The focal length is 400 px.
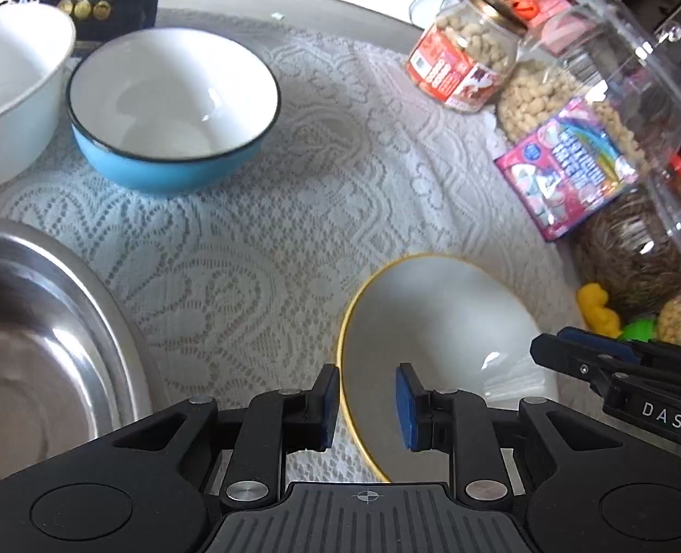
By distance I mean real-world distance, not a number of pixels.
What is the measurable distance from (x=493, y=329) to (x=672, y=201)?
31.5 cm

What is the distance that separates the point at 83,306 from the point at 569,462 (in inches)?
6.86

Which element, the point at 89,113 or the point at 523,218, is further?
the point at 523,218

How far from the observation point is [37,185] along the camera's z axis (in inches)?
8.73

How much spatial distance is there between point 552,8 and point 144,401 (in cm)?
239.9

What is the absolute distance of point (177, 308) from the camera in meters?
0.232

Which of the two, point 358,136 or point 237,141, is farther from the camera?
point 358,136

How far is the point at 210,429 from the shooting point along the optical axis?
8.5cm

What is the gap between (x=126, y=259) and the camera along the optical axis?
23.1 centimetres

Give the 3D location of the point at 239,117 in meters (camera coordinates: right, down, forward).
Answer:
(-0.072, -0.112, 0.265)

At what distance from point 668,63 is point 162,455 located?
0.614 meters

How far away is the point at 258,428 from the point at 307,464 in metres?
0.159

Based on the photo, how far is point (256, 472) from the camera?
0.066 meters

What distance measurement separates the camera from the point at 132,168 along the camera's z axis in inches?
7.48

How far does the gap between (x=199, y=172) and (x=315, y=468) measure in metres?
0.182

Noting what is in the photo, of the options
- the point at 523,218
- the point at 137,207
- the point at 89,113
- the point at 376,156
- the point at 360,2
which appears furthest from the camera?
the point at 360,2

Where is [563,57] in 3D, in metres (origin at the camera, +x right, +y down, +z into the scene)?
(0.280, -0.282, 0.405)

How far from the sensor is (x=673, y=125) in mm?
371

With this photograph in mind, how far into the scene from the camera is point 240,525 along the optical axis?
2.04 inches

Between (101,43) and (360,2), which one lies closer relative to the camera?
(101,43)

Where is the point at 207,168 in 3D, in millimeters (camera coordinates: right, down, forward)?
(-74, -59, 211)

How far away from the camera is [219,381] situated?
223mm

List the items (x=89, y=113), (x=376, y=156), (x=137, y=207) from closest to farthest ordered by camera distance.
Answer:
(x=89, y=113) → (x=137, y=207) → (x=376, y=156)
